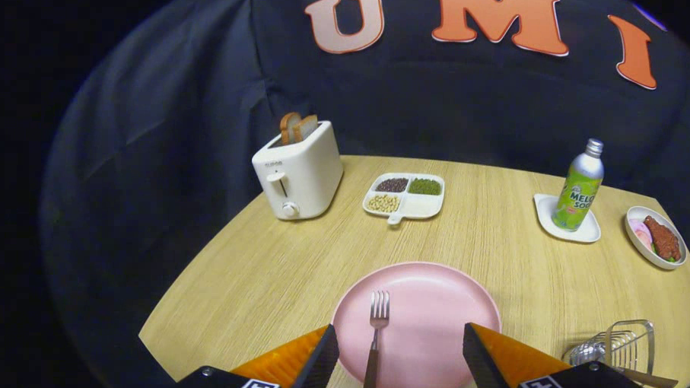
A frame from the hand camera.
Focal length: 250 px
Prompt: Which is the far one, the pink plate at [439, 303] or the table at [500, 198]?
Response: The table

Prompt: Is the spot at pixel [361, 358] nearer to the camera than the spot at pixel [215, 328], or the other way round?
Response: The spot at pixel [361, 358]

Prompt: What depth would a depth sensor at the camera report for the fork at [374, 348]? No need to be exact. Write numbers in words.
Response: Twenty-one centimetres

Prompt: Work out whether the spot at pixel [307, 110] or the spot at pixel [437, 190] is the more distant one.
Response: The spot at pixel [307, 110]

